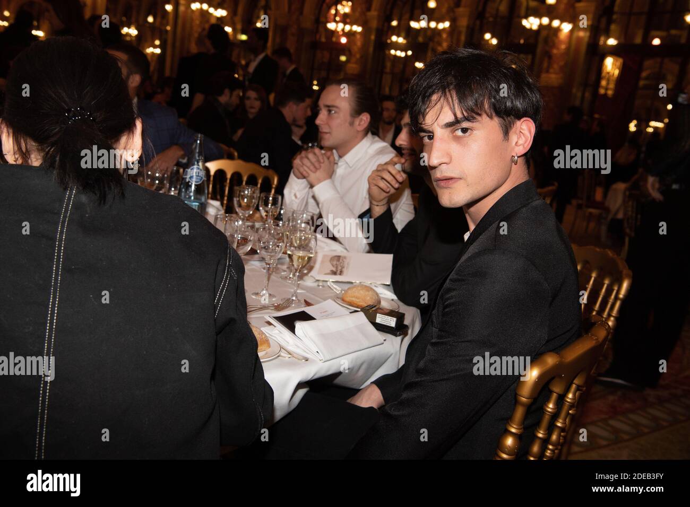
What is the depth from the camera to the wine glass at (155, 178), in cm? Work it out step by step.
Opposite edges: (138, 178), (168, 189)
True span parallel to the image plane ≈ 13.6 cm
Span in pixels = √((168 - 138)² + (189 - 178)²) = 32 px
Focal length ≈ 540 px
Depth = focal length × true span / span in pixels = 540 × 13.6 / 32 = 229.5 cm
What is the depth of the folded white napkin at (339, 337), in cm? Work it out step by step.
Opposite edges: (303, 343), (377, 330)
True span parallel to the image plane ≈ 20.7 cm
Span in pixels = √((377 - 303)² + (343 - 330)²) = 75 px
Depth = focal length × true span / span in pixels = 540 × 20.7 / 75 = 149.0 cm
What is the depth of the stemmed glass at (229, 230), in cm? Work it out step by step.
Opposite edges: (215, 216), (236, 244)
True span parallel to the image plane ≈ 12.3 cm
Span in pixels = √((236 - 215)² + (244 - 216)²) = 35 px
Depth = focal length × true span / span in pixels = 540 × 12.3 / 35 = 189.8 cm
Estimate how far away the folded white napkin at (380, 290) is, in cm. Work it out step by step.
Opposite edges: (363, 284), (397, 298)
True span parallel to the image plane ≈ 13.3 cm
Span in pixels = √((397 - 363)² + (298 - 284)²) = 37 px
Depth = focal length × true span / span in pixels = 540 × 13.3 / 37 = 194.1 cm
